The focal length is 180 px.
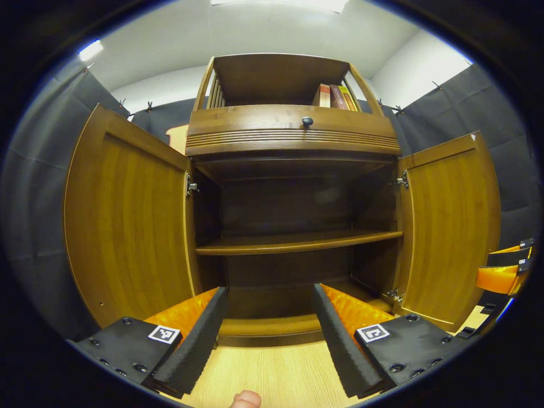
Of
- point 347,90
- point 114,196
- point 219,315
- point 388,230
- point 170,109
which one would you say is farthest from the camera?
point 170,109

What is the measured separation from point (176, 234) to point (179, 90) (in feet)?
5.270

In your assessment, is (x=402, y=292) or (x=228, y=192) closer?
(x=402, y=292)

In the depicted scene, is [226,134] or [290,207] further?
[290,207]

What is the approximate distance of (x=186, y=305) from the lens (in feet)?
0.321

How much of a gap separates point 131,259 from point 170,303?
12.8 centimetres

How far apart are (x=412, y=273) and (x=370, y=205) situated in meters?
0.318

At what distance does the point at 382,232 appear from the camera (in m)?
0.458

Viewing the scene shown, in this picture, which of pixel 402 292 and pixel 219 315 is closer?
pixel 219 315

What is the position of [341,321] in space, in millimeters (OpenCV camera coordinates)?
(43, 79, 81)

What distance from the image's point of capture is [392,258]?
16.86 inches

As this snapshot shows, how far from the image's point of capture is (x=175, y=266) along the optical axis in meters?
0.283

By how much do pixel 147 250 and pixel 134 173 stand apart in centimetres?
12.5

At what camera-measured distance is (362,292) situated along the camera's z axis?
542 millimetres

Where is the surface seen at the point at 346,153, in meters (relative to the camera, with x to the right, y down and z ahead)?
(0.179, -0.138, 0.394)

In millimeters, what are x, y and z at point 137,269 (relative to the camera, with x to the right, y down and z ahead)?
(-178, 98, 177)

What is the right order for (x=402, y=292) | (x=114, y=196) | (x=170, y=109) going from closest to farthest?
1. (x=114, y=196)
2. (x=402, y=292)
3. (x=170, y=109)

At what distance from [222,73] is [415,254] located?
41.37 inches

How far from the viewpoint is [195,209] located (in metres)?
0.410

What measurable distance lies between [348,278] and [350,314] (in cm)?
74.7

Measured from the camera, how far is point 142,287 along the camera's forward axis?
0.176 metres

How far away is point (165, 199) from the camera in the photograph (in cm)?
27.6

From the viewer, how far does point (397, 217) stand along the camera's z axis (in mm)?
419
